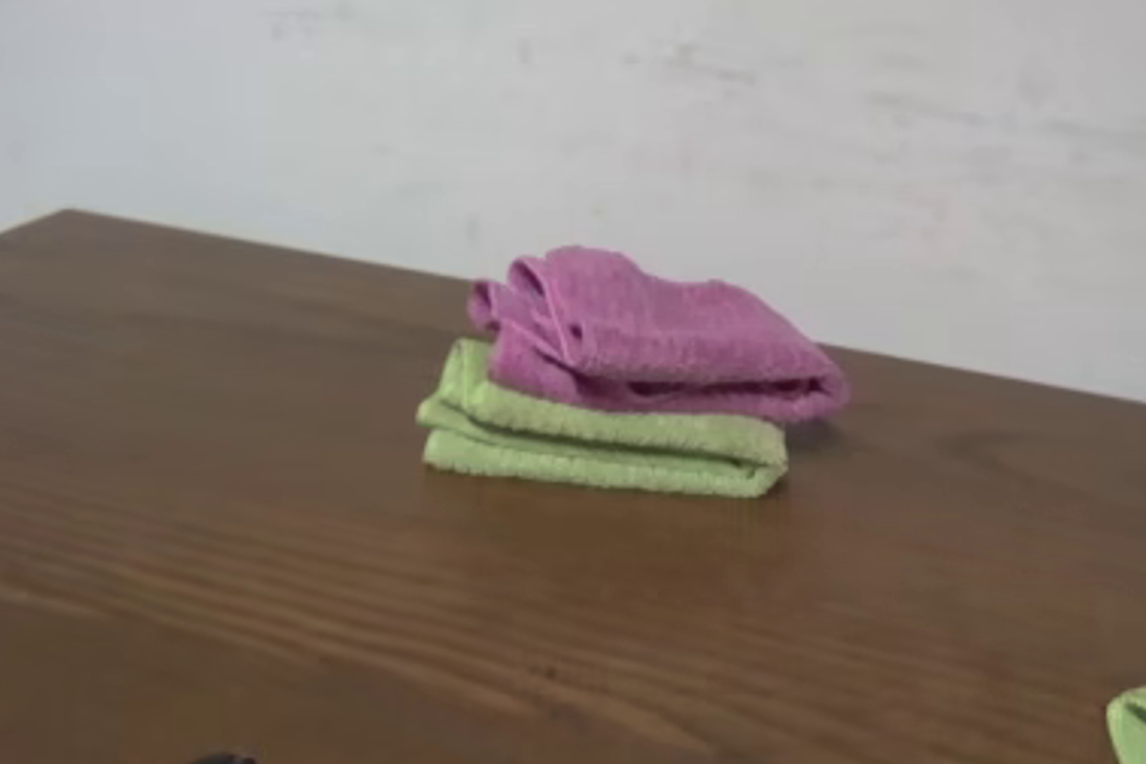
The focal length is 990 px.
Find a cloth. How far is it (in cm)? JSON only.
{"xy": [507, 435], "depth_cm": 43.7}
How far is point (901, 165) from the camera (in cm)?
59.8
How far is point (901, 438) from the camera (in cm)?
52.7
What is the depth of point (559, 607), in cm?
37.6
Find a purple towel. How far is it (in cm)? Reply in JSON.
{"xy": [623, 341], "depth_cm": 42.1}
